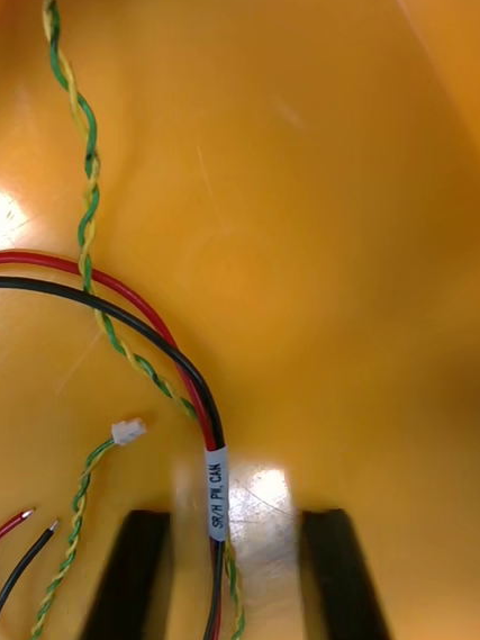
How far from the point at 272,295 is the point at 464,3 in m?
0.052

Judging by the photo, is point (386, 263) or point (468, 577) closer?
point (386, 263)

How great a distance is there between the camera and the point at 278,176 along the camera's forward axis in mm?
74

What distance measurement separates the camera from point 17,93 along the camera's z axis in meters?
0.069

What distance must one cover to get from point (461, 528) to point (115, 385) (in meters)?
0.083

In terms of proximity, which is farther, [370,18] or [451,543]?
[451,543]

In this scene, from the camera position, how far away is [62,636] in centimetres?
11.1

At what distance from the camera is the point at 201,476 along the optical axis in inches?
3.73

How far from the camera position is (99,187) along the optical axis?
0.245 ft

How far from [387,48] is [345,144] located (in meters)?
0.015

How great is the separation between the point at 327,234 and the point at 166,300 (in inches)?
1.23

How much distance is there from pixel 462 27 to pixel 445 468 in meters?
0.082

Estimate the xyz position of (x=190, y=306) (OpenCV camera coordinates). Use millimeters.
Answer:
(-9, -3, 82)

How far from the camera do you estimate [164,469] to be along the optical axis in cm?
9.4

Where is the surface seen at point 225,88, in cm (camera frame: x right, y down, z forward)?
(-0.2, -3.7, 7.0)

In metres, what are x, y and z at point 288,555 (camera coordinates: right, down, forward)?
(0.011, 0.054, 0.103)

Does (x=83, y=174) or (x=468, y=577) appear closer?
(x=83, y=174)

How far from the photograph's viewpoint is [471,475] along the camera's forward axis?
96 millimetres

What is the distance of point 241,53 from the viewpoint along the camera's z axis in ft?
0.223

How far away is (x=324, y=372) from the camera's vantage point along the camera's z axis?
0.286 feet
